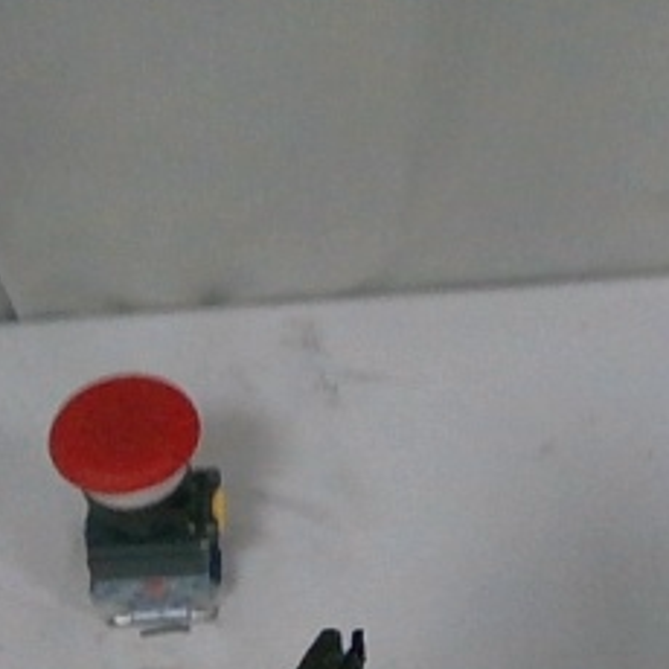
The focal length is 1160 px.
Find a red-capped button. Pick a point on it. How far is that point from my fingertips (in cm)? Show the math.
Where the fingertips would meet: pixel (490, 649), depth: about 10.0 cm
Red-capped button: pixel (126, 434), depth: about 29.7 cm
Ahead = object depth - fingertip depth = 29.7 - 10.0 = 19.7 cm
Right of the fingertips: about -7.8 cm
Down from the fingertips: about -1.1 cm
Straight-line distance = sqrt(ahead^2 + right^2 + down^2) = sqrt(19.7^2 + (-7.8)^2 + (-1.1)^2) = 21.2 cm
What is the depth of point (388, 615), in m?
0.348
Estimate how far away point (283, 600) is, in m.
0.350
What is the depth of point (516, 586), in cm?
35.6
